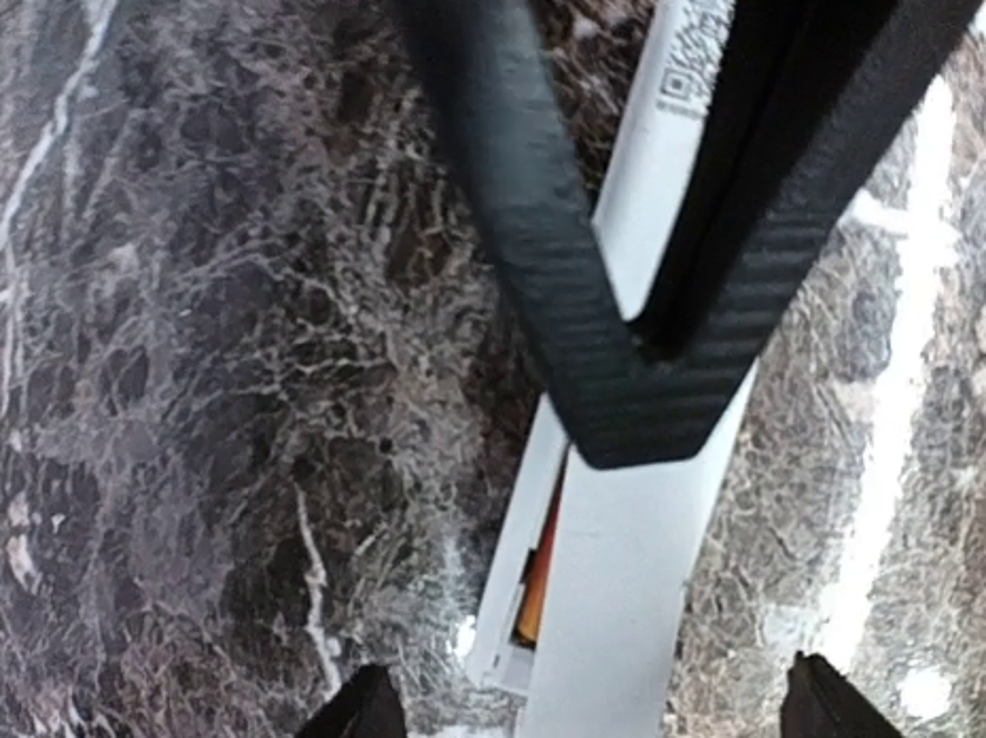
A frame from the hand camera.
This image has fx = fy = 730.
Find: distance between gripper tips and the QR label.
Answer: Estimated at 4.0 inches.
